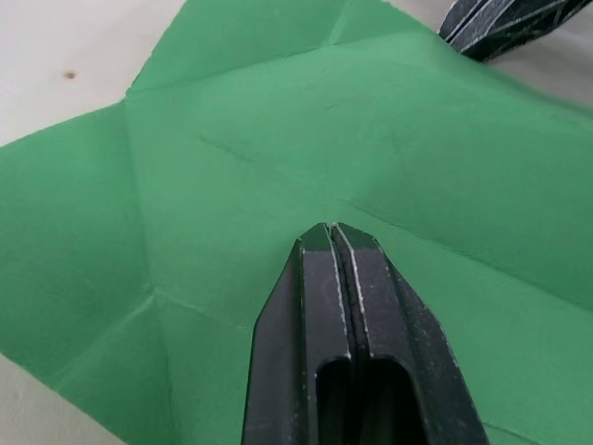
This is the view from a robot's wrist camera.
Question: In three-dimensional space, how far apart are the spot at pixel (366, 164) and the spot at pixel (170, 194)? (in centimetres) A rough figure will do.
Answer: Approx. 5cm

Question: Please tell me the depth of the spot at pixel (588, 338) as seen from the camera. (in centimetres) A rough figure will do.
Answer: Approx. 10cm

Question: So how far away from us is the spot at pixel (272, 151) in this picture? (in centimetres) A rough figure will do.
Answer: Approx. 11cm

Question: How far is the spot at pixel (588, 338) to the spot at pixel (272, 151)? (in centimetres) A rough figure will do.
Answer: Approx. 9cm

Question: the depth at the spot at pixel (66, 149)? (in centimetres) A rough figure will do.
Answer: Approx. 10cm

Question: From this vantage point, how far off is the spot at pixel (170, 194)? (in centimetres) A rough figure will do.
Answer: Approx. 10cm

